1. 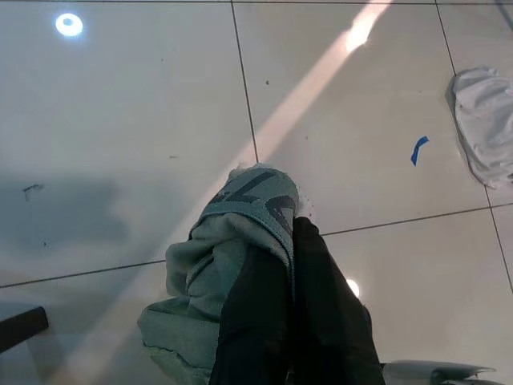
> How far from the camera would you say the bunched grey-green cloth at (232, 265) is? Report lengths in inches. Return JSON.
{"value_in": 3.7}
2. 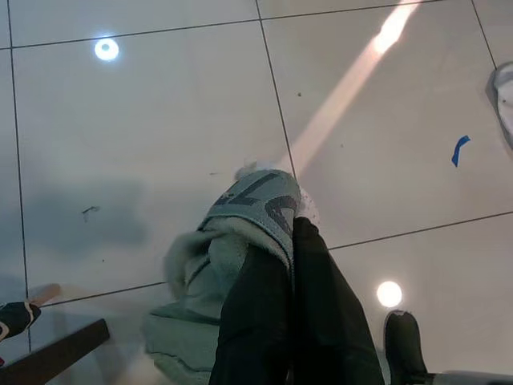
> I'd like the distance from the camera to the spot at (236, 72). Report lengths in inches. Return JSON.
{"value_in": 29.6}
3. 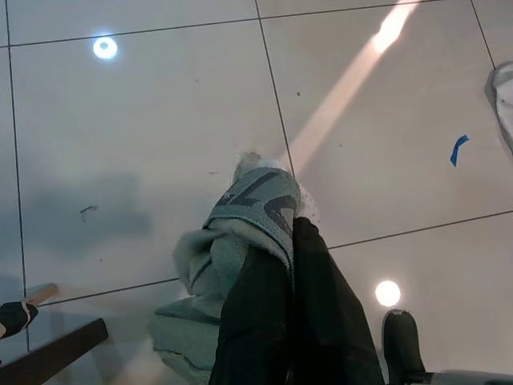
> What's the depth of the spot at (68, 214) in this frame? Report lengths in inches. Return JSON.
{"value_in": 26.0}
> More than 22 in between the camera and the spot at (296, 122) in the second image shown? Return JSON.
{"value": true}
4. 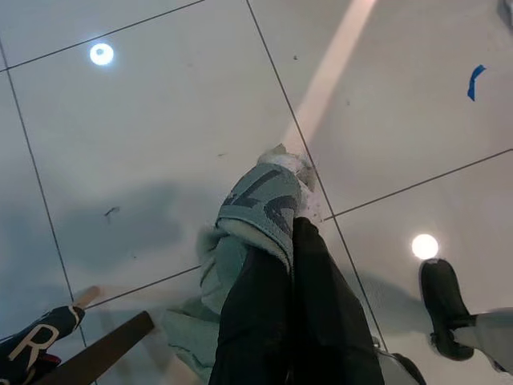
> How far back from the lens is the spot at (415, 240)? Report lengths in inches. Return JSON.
{"value_in": 26.3}
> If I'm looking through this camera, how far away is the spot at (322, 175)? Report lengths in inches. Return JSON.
{"value_in": 27.0}
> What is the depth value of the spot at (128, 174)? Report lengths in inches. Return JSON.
{"value_in": 27.0}
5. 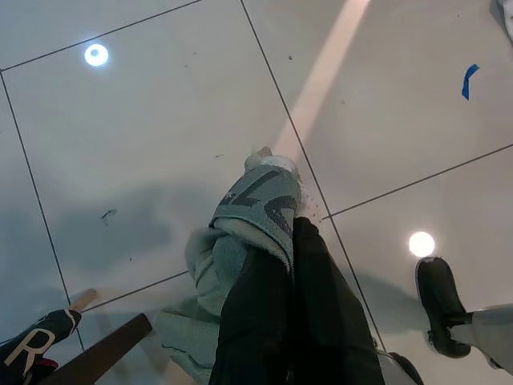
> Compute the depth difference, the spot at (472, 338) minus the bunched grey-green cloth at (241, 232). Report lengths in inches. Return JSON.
{"value_in": 16.9}
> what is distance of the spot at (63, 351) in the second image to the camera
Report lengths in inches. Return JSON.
{"value_in": 18.2}
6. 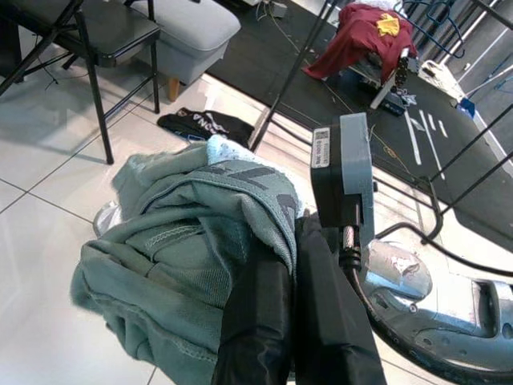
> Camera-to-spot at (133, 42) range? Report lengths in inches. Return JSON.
{"value_in": 39.8}
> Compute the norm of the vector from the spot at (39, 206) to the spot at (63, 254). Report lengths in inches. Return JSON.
{"value_in": 6.6}
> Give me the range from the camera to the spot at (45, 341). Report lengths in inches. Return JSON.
{"value_in": 28.8}
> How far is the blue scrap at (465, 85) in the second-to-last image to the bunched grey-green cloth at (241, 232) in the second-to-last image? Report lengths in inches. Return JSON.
{"value_in": 32.2}
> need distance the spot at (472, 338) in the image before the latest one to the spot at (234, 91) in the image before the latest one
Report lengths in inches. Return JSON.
{"value_in": 24.5}
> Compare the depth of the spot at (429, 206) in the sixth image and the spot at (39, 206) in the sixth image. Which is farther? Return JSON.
{"value": "spot at (429, 206) in the sixth image"}
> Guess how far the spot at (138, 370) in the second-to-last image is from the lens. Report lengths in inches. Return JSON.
{"value_in": 25.2}
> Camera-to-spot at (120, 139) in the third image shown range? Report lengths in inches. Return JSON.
{"value_in": 27.6}
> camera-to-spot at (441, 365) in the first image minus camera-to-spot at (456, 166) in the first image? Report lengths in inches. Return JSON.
{"value_in": -15.6}
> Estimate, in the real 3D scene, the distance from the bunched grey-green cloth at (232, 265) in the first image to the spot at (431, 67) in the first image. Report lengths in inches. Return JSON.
{"value_in": 37.6}
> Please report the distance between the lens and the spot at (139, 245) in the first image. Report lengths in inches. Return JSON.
{"value_in": 25.1}
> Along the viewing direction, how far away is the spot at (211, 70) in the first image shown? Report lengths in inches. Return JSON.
{"value_in": 28.2}
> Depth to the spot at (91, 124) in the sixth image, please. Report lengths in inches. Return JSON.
{"value_in": 45.9}
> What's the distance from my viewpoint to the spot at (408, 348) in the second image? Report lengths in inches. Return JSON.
{"value_in": 25.3}
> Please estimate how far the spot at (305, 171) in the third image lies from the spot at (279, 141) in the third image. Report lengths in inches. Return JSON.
{"value_in": 3.4}
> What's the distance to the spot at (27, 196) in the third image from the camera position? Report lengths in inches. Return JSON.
{"value_in": 26.0}
